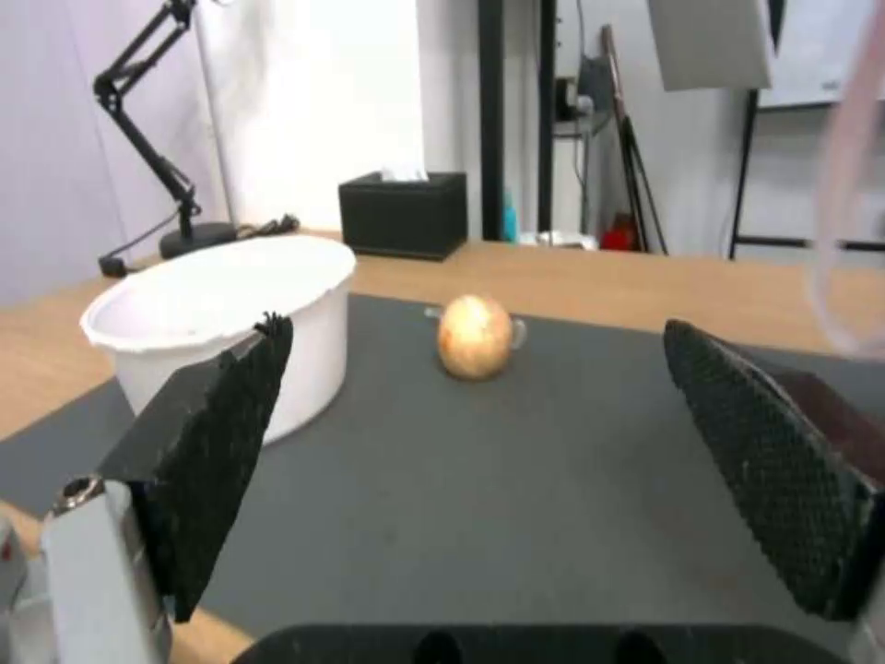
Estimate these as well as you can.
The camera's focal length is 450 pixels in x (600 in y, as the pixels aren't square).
Q: Is the plastic-wrapped beige ball near (474, 337) or is the black tissue box near (403, 215) the farther one from the camera?
1) the plastic-wrapped beige ball
2) the black tissue box
A: 2)
Q: How wide must the gripper open to fit around the plastic-wrapped beige ball near (474, 337)?
1) 12 cm
2) 8 cm
A: 2)
Q: What's the z-distance of the white round bowl near (221, 304) from the camera?
1) 50 cm
2) 100 cm
A: 1)
